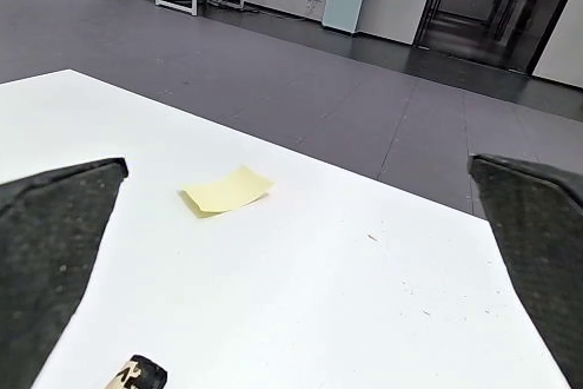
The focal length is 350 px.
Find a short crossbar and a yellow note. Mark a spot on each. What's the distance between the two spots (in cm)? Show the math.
Short crossbar: at (126, 384), depth ≈ 20.0 cm
Yellow note: at (227, 190), depth ≈ 38.8 cm
Offset in the image plane ≈ 9.1 cm
Depth offset = 38.8 − 20.0 = 18.8 cm
Total distance = √(offset in the image plane² + depth offset²) = √(9.1² + 18.8²) = 20.9 cm
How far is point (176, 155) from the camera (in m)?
0.43
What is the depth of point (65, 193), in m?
0.07
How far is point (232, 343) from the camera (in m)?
0.24
